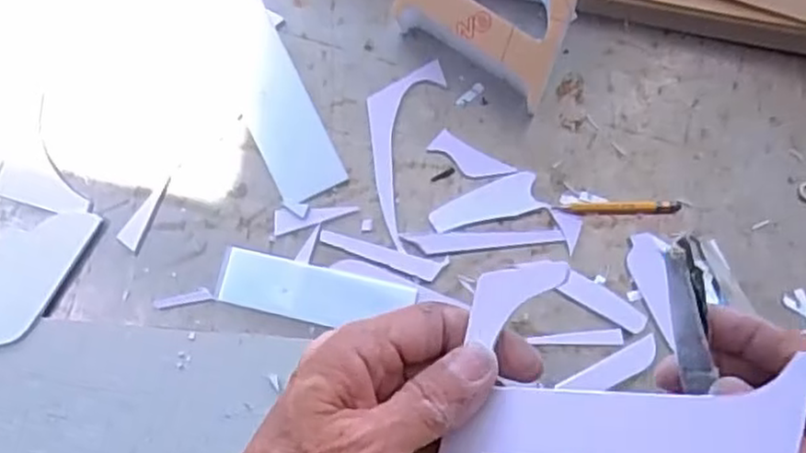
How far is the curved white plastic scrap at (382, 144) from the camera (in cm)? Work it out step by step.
Edge pixels: (437, 60), (391, 241)
Physical size across the view ≈ 13.8 cm
Size in pixels = √((437 - 391)² + (241 - 60)²) = 187 px
Focal length ≈ 730 px
Distance = focal length × physical size / size in pixels = 730 × 13.8 / 187 = 53.9 cm
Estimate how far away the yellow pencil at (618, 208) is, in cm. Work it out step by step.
Edge pixels: (555, 207), (681, 207)
Physical size across the view ≈ 9.2 cm
Size in pixels = 681 - 555 = 126 px
Distance = focal length × physical size / size in pixels = 730 × 9.2 / 126 = 53.3 cm
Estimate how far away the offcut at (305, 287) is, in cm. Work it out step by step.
Edge pixels: (224, 259), (416, 301)
Physical size across the view ≈ 13.6 cm
Size in pixels = √((416 - 224)² + (301 - 259)²) = 197 px
Distance = focal length × physical size / size in pixels = 730 × 13.6 / 197 = 50.4 cm
